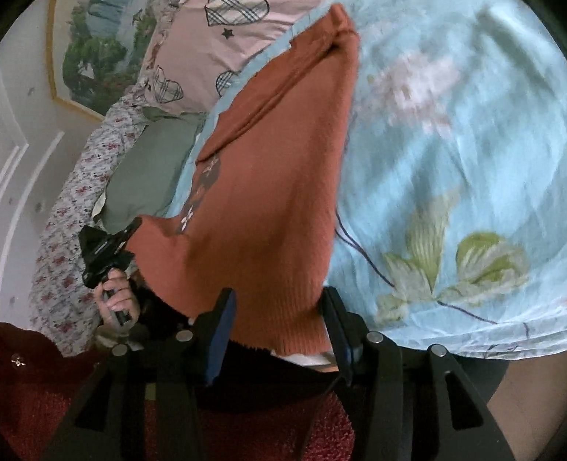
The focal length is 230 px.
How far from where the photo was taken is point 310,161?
0.134 m

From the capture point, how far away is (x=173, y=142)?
0.797 m

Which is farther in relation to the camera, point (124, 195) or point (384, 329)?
point (124, 195)

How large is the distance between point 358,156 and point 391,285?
63 millimetres

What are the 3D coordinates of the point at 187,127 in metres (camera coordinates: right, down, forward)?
(-0.403, -0.440, 0.829)

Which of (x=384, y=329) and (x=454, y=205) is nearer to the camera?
(x=454, y=205)

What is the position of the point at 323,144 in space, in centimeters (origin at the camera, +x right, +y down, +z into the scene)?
(2.4, -5.1, 12.6)

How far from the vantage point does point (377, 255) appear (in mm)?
92

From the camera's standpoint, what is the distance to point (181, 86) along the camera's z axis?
721 millimetres

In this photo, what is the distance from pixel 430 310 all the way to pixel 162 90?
1.104m

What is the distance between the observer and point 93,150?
2.162 ft

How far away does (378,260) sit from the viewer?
92mm

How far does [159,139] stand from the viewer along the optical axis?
31.08 inches

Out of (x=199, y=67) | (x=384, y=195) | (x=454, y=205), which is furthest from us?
(x=199, y=67)

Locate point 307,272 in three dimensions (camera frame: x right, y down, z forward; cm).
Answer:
(1.2, 2.1, 11.0)

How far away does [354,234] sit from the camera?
0.100 meters

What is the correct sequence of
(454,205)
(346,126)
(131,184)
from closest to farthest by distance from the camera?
(454,205) < (346,126) < (131,184)

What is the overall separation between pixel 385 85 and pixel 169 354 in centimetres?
16.9

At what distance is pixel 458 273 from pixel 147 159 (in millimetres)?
956

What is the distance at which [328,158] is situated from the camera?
4.58 inches

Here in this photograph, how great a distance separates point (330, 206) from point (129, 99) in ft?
4.182

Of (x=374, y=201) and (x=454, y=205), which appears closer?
(x=454, y=205)

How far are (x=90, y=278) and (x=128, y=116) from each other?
82.0cm
